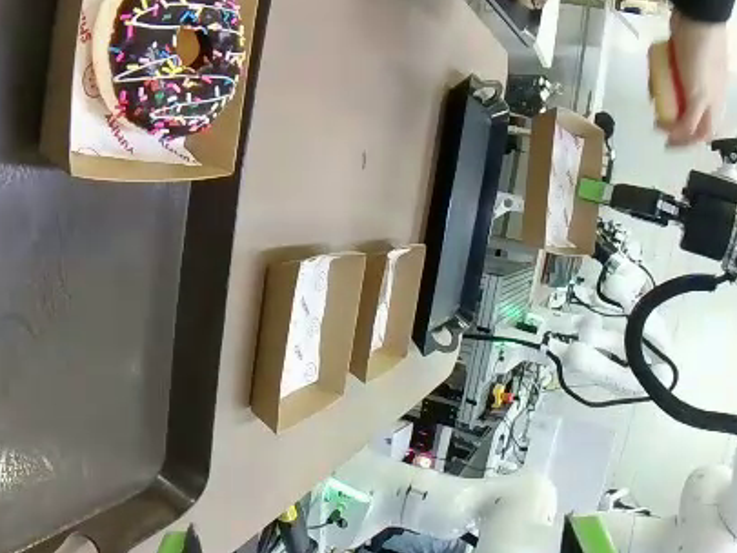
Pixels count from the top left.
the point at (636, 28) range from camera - 4288 mm
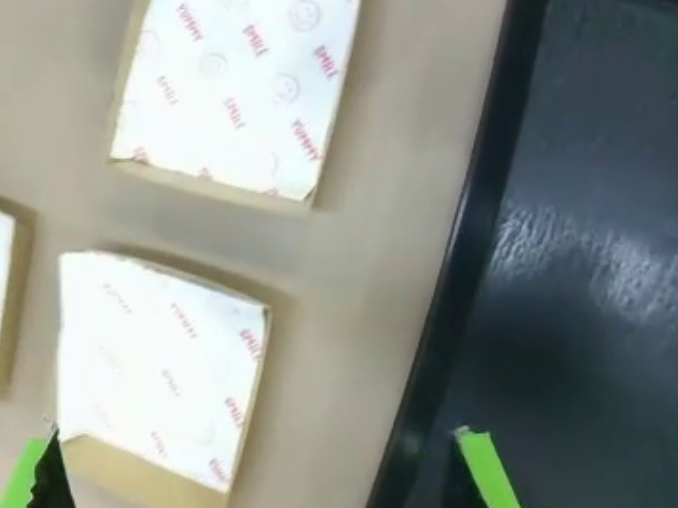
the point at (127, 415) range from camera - 426 mm
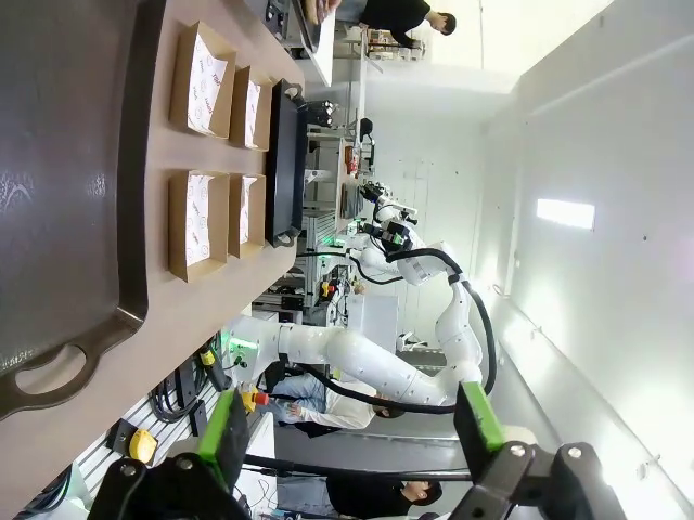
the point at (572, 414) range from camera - 2660 mm
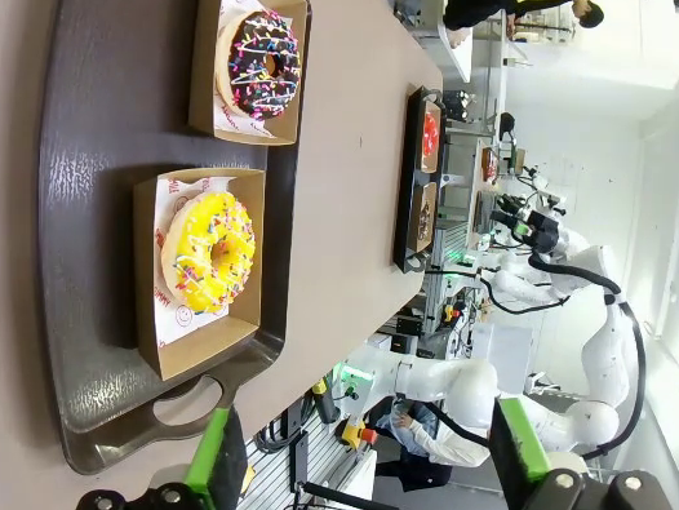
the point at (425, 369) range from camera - 1148 mm
